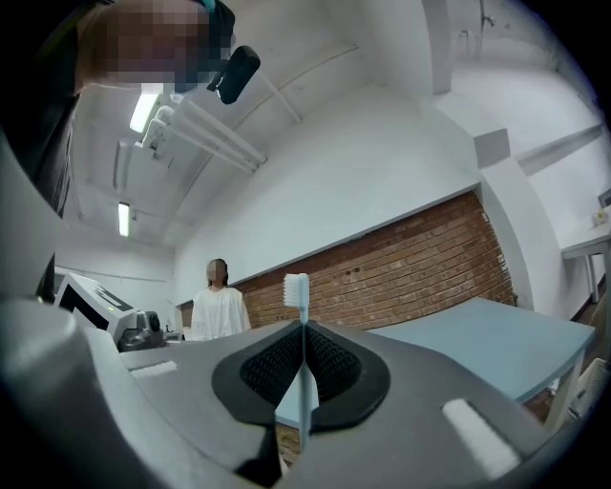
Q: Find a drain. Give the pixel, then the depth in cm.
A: not in frame
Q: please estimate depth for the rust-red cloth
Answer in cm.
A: not in the image
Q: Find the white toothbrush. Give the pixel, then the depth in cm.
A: <297, 288>, 10.6 centimeters
